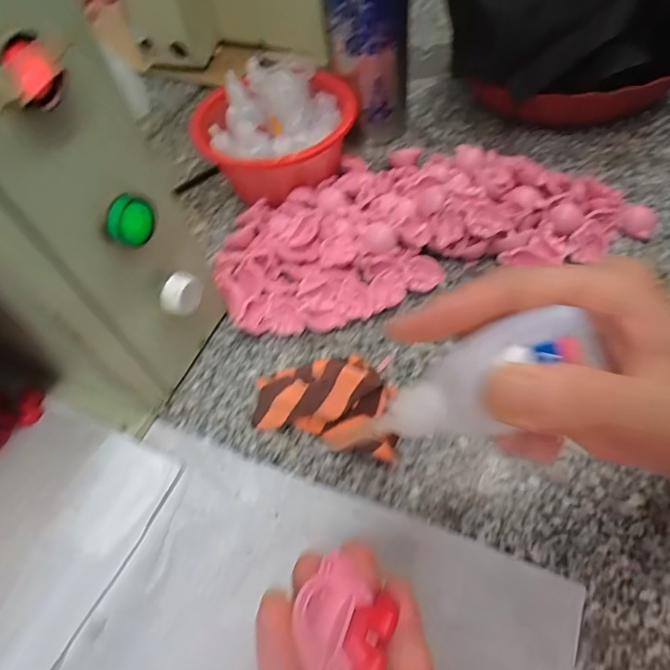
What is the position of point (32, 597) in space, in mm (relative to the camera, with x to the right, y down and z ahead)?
(-178, 154, 279)

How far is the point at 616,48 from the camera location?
41.7 centimetres

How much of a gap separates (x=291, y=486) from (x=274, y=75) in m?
0.366

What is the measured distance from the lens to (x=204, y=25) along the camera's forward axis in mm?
609

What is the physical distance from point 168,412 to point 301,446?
10.5 centimetres

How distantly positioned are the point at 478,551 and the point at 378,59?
1.369 ft

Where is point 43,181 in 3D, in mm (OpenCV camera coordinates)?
(-135, -71, 219)

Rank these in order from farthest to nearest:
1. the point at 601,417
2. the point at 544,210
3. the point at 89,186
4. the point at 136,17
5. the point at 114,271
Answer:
the point at 136,17, the point at 544,210, the point at 114,271, the point at 89,186, the point at 601,417

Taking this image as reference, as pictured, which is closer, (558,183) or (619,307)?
(619,307)

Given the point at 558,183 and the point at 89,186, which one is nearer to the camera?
the point at 89,186

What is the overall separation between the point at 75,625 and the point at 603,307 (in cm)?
31.7

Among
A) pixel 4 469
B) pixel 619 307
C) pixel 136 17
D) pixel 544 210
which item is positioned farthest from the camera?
pixel 136 17

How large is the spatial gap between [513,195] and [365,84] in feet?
0.591

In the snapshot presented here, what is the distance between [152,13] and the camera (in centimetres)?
58.1

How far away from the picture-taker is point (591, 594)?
262 millimetres

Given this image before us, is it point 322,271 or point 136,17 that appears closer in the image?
point 322,271

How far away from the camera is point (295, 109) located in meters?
0.446

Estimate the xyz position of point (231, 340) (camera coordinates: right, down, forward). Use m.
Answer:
(-0.084, 0.004, 0.384)

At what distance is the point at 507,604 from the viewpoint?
256mm

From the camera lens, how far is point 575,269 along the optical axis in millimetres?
156

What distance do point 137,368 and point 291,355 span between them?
0.113 m

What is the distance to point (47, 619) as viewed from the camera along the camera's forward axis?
0.894ft

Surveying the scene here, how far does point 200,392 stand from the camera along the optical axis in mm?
358
